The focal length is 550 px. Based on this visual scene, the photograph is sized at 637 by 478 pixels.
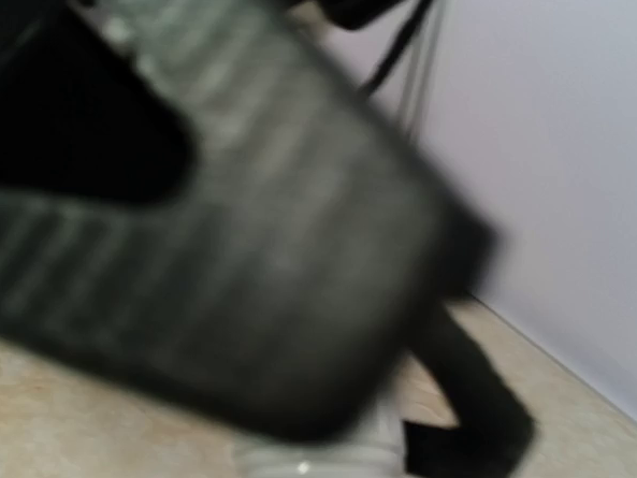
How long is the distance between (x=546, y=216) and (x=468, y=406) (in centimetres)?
60.4

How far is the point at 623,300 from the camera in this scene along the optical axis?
56.5 cm

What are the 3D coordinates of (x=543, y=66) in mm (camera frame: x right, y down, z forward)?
(276, -212, 629)

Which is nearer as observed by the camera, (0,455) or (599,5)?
(0,455)

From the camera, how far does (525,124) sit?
66.1 centimetres

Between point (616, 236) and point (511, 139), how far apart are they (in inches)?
7.47

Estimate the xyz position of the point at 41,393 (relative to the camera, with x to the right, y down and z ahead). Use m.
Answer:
(-0.230, 0.129, 0.417)

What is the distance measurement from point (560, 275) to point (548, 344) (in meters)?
0.090

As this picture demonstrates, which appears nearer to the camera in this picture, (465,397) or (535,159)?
(465,397)

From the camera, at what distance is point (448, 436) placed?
10.2 cm

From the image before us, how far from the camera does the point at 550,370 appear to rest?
1.927ft

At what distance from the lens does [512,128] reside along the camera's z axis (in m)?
0.678

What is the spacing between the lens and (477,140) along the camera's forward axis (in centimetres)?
73.3

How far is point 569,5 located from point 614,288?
1.091 ft

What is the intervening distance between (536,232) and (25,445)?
59.8 centimetres

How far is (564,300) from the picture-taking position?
2.075 ft

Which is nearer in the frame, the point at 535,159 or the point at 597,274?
the point at 597,274

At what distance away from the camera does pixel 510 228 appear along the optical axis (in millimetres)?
697

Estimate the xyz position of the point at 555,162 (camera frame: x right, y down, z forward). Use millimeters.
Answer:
(287, -92, 629)

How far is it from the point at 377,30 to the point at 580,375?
530mm

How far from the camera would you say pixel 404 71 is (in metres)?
0.798

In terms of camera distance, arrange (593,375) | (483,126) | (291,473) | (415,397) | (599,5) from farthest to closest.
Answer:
(483,126) > (593,375) > (599,5) > (415,397) > (291,473)

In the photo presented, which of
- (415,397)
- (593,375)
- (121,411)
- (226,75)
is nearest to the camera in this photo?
(226,75)
